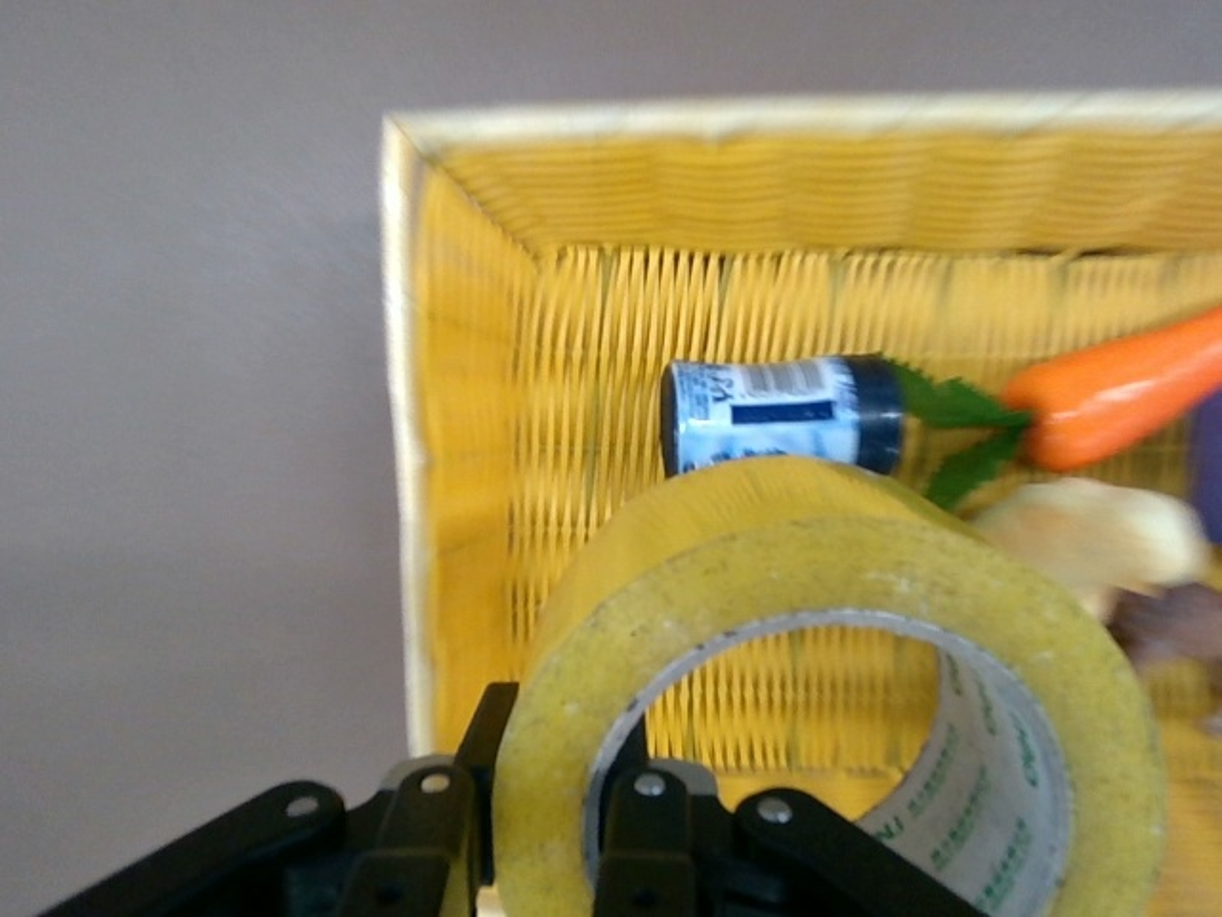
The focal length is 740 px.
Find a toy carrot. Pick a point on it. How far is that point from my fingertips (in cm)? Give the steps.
Where the fingertips would meet: at (567, 730), depth ≈ 16.4 cm
Toy carrot: at (1096, 400), depth ≈ 25.3 cm
Ahead = object depth − fingertip depth = 25.3 − 16.4 = 8.9 cm
Right of the fingertips ≈ 17.7 cm
Down from the fingertips ≈ -8.1 cm
Straight-line distance = √(ahead² + right² + down²) = √(8.9² + 17.7² + (-8.1)²) = 21.4 cm
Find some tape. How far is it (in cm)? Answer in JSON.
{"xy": [1028, 803], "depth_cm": 13.4}
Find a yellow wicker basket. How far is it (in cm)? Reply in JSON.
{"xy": [974, 237], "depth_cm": 27.0}
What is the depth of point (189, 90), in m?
0.283
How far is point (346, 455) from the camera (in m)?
0.304
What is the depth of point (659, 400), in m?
0.292
